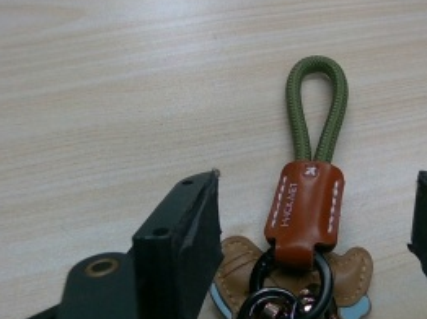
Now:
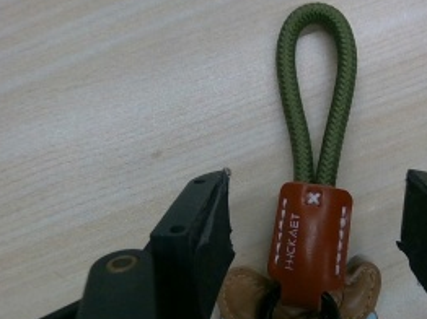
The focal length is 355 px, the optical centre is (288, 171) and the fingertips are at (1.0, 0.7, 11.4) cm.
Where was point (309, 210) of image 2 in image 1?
[306, 179]
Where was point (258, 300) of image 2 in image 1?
[251, 267]
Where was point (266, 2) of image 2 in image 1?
[282, 57]
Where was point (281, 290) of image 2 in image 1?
[275, 247]
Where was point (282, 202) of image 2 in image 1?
[282, 180]
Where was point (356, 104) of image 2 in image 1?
[348, 124]
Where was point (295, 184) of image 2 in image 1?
[296, 163]
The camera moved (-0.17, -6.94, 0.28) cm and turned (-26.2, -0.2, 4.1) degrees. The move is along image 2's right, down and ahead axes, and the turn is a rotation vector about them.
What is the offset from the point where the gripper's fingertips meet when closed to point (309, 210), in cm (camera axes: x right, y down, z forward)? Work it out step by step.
Same point in image 1: (306, 179)
Lens distortion: small
Without the rotation = (306, 179) rotated by (26.2, 0.2, -4.1) degrees = (303, 5)
Shift in y = 5 - 210 = -205 px
Pixels from centre = 5 - 171 = -166 px
Depth = (focal length × move down - pixels from centre × move ahead) / shift = (355 × (-6.94) - (-166) × 0.28) / (-205) = (-2463.7 - (-46.48)) / (-205) = -2417.22 / (-205) = 11.8 cm
Right of the camera = (x - centre x) × depth / focal length = (309 - 288) × 11.8 / 355 = 0.7 cm
Down from the camera = (y - centre y) × depth / focal length = (210 - 171) × 11.8 / 355 = 1.3 cm
Offset = (right, down, depth) - fingertips = (0.7, 1.3, 11.8) - (1.0, 0.7, 11.4) = (-0.3, 0.6, 0.4) cm
Between the fingers? yes
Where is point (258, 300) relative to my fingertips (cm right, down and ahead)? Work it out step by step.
Same point in image 1: (251, 267)
Lens distortion: small
Without the rotation = (251, 267) rotated by (26.2, 0.2, -4.1) degrees = (254, 104)
Shift in y = 104 - 300 = -196 px
Pixels from centre = 104 - 171 = -67 px
Depth = (focal length × move down - pixels from centre × move ahead) / shift = (355 × (-6.94) - (-67) × 0.28) / (-196) = (-2463.7 - (-18.76)) / (-196) = -2444.94 / (-196) = 12.5 cm
Right of the camera = (x - centre x) × depth / focal length = (258 - 288) × 12.5 / 355 = -1.1 cm
Down from the camera = (y - centre y) × depth / focal length = (300 - 171) × 12.5 / 355 = 4.5 cm
Offset = (right, down, depth) - fingertips = (-1.1, 4.5, 12.5) - (1.0, 0.7, 11.4) = (-2.1, 3.8, 1.1) cm
Between the fingers? no
